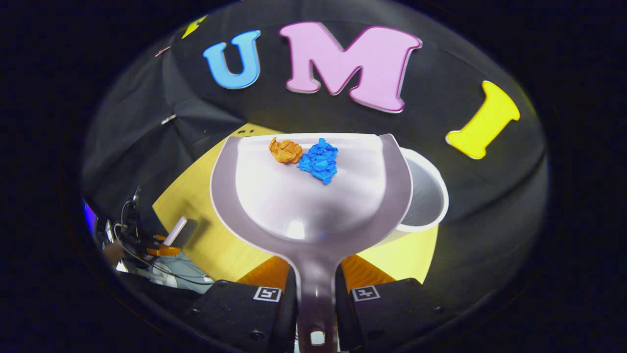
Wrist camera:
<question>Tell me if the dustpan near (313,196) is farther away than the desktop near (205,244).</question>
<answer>No.</answer>
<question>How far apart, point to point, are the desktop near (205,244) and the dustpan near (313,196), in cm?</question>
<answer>36 cm.</answer>
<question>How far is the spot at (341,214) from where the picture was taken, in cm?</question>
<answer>16 cm.</answer>
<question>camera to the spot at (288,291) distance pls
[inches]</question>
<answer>3 in.</answer>
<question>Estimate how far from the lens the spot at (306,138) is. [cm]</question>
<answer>18 cm.</answer>
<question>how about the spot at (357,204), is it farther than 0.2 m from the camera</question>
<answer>No.</answer>
